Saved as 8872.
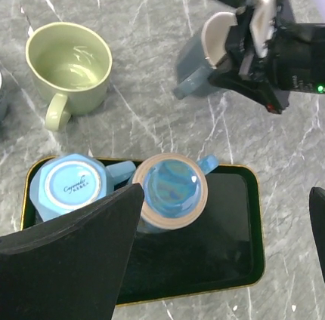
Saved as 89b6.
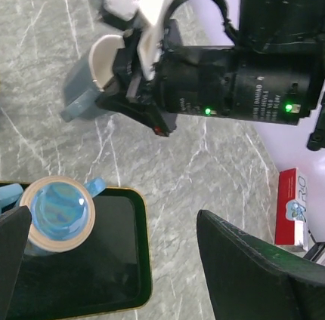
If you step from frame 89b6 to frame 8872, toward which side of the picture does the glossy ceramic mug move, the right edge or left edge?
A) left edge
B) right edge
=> B
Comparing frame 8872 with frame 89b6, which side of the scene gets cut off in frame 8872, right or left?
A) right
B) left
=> A
